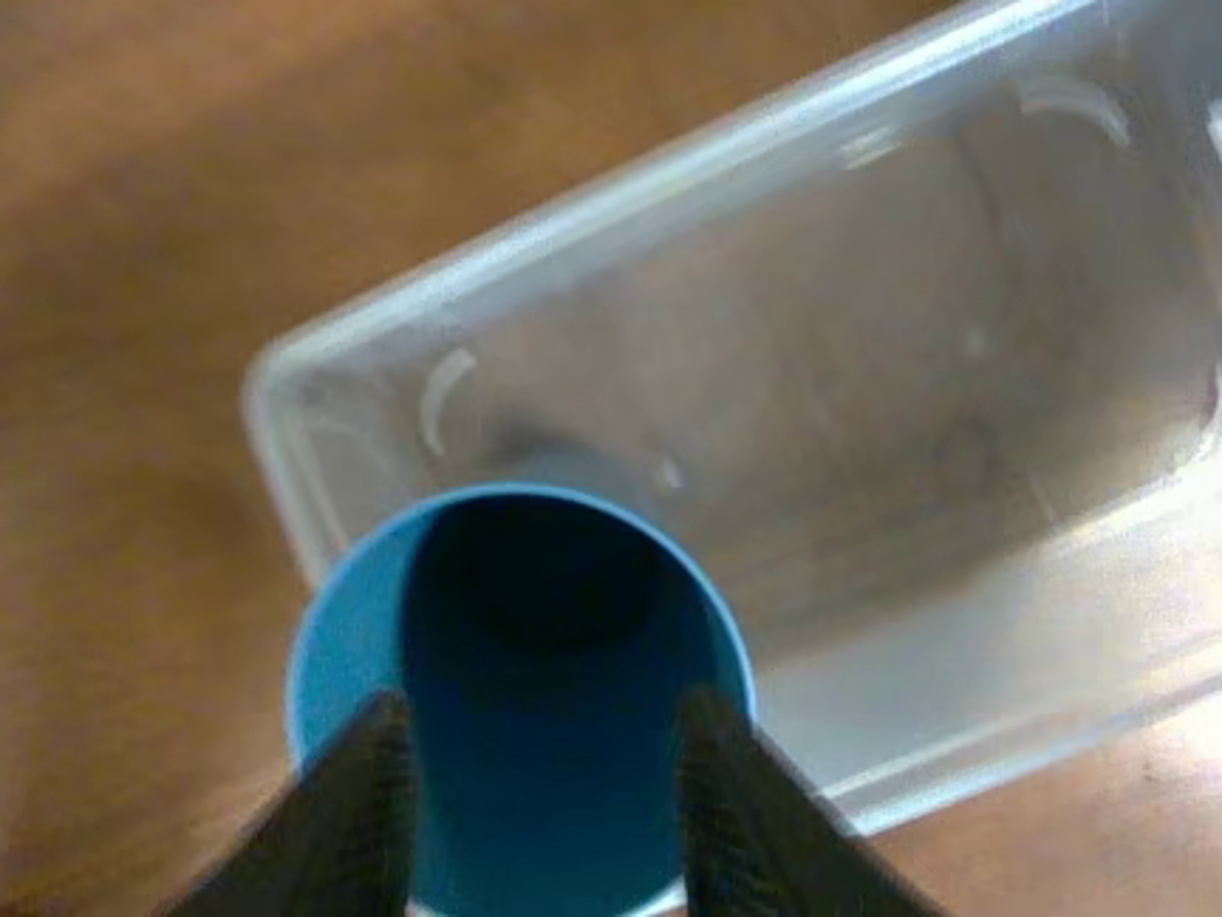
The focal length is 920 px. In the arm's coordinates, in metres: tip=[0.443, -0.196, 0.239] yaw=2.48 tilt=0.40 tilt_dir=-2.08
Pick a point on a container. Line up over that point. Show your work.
Container: pixel (1014, 391)
Going straight down, the gripper lands at: (594, 462)
Gap right in the image ≈ 0.151 m
Gap up in the image ≈ 0.028 m
Image right, in the arm's axes = (cos(yaw), sin(yaw)) = (cos(2.48), sin(2.48)) = (-0.789, 0.614)
Image up, in the arm's axes = (-sin(yaw), cos(yaw)) = (-0.614, -0.789)
Move = gap right × image right + gap up × image up = 0.151 × (-0.789, 0.614) + 0.028 × (-0.614, -0.789) = (-0.136, 0.071) m
New position = tip + move = (0.443, -0.196) + (-0.136, 0.071) = (0.307, -0.125) m
Distance to move = √((-0.136)² + 0.071²) = 0.153 m
Lined up already (within 0.02 m)? 0.153 ≥ 0.02, so no
